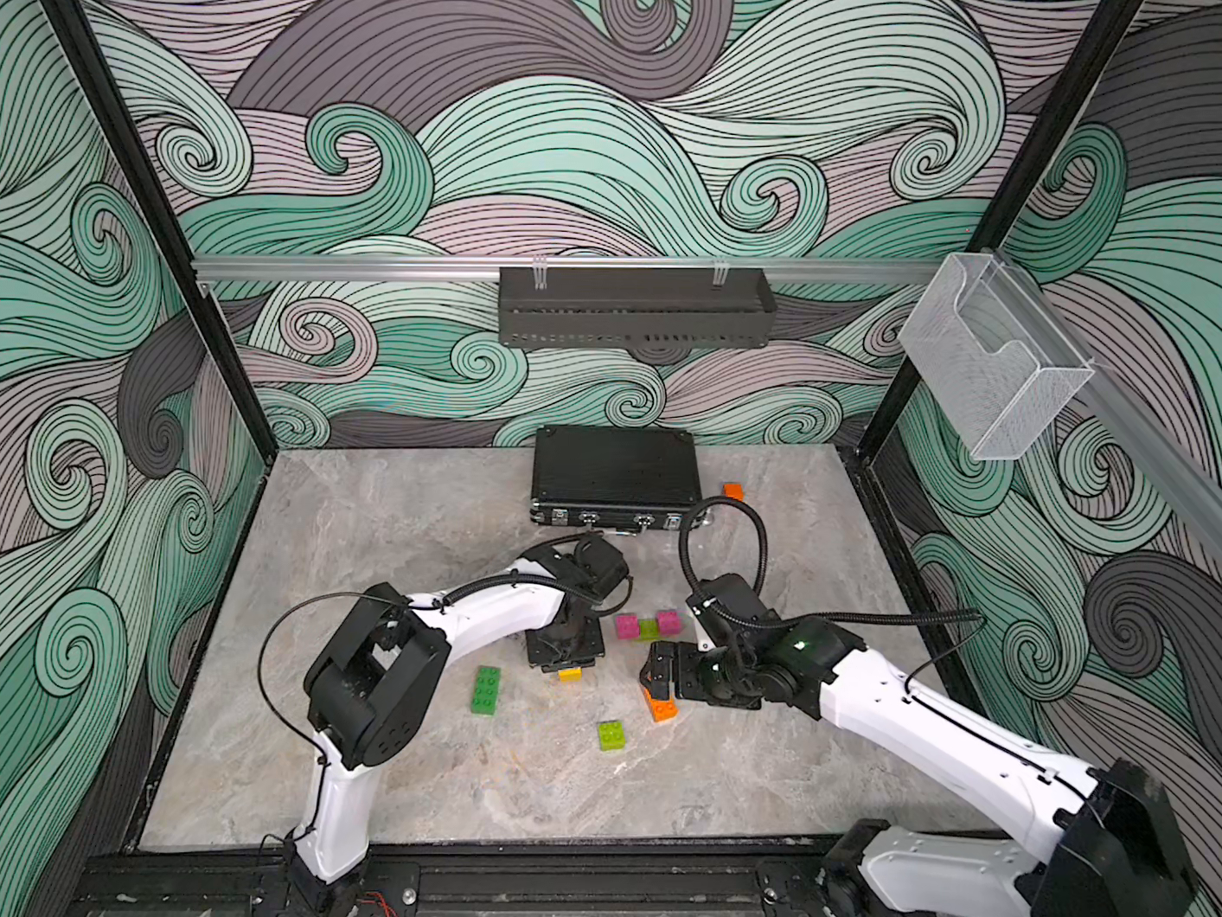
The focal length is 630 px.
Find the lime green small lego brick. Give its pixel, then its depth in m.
(611, 734), 0.863 m
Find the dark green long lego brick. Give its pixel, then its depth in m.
(488, 685), 0.910 m
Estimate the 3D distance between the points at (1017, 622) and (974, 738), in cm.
56.1
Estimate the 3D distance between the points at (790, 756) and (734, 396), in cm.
64.5
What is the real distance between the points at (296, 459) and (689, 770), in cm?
89.5
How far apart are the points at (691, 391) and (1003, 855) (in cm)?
84.1
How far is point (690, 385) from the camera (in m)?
1.18
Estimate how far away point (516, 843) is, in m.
0.81
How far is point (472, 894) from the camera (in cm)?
76.3
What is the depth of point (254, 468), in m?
1.25
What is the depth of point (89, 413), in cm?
79.1
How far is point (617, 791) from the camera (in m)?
0.83
